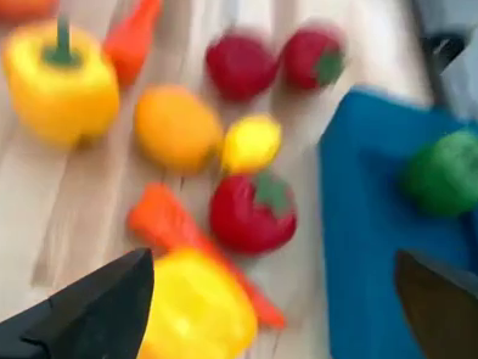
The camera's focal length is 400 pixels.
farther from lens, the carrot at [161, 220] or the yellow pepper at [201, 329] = the carrot
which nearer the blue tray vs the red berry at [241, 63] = the red berry
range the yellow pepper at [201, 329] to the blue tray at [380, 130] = 293 millimeters
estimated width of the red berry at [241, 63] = 59 millimeters
